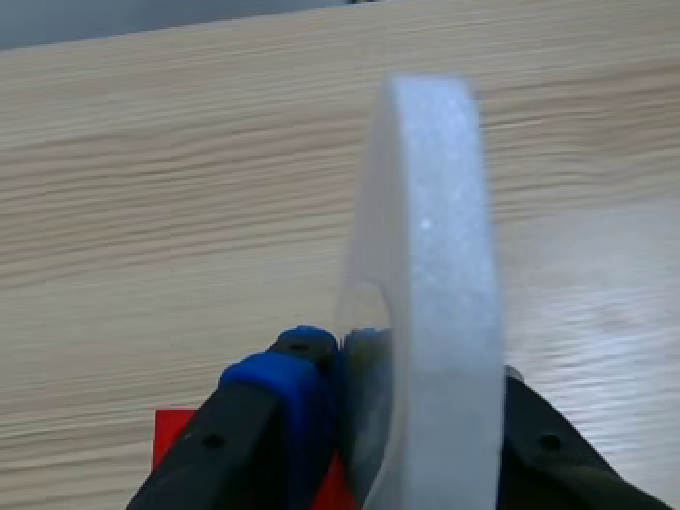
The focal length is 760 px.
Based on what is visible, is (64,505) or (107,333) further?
(107,333)

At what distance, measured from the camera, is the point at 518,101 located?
12.65 inches

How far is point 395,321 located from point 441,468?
0.021 m

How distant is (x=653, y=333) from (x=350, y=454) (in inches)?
6.10

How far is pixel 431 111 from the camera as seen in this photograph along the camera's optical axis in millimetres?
104

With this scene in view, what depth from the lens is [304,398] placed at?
5.38 inches

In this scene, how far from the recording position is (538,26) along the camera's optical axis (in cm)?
35.0

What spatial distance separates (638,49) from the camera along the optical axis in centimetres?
33.7

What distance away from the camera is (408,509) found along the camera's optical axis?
9.2 cm

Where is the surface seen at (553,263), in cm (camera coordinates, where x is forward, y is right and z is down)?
(27.1, 7.4, 0.4)

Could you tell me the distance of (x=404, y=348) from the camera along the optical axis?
0.308 ft

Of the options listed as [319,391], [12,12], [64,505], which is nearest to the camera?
[319,391]

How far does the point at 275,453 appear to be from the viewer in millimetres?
126

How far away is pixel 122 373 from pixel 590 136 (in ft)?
0.653

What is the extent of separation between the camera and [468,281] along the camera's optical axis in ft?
0.307

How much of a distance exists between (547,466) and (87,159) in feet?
0.832

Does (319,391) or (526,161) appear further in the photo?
(526,161)

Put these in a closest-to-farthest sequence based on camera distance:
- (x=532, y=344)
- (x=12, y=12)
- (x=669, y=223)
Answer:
(x=532, y=344) < (x=669, y=223) < (x=12, y=12)

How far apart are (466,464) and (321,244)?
19.3 centimetres

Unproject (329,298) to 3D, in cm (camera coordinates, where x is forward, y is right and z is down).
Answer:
(26.5, -0.4, 1.5)

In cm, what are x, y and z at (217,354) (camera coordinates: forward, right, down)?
(25.3, -4.1, 3.4)

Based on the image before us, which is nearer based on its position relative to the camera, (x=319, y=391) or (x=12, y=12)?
(x=319, y=391)
